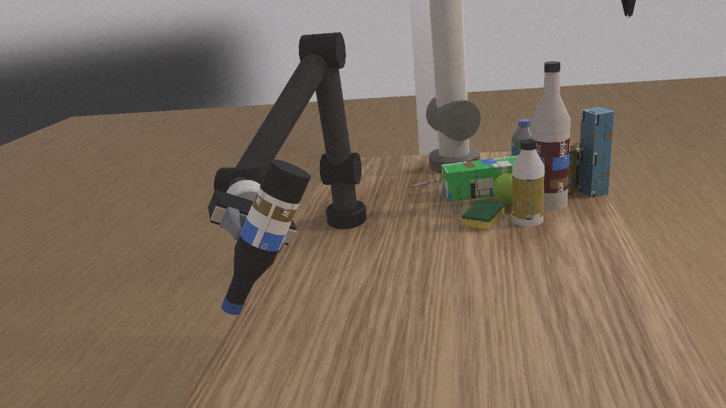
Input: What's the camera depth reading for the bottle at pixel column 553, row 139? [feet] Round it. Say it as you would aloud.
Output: four feet
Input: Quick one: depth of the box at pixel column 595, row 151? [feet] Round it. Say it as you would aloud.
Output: four feet
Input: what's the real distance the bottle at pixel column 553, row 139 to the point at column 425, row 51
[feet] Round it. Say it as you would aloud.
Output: five feet
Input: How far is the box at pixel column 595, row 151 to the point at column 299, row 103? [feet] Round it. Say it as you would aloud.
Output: two feet
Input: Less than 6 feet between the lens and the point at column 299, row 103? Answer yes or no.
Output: yes
